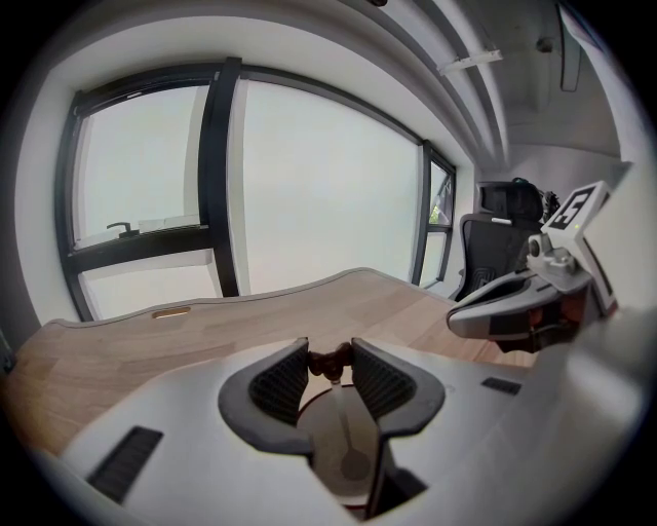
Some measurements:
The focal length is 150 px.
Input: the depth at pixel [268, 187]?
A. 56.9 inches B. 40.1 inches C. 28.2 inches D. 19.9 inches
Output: C.
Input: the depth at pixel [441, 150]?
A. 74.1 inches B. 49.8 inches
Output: B.
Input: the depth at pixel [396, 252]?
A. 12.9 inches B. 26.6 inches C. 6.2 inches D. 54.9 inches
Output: D.
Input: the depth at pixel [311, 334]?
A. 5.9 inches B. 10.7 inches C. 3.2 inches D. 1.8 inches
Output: B.
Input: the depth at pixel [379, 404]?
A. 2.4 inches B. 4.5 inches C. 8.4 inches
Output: A.
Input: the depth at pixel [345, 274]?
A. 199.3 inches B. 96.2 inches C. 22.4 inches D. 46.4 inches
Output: C.
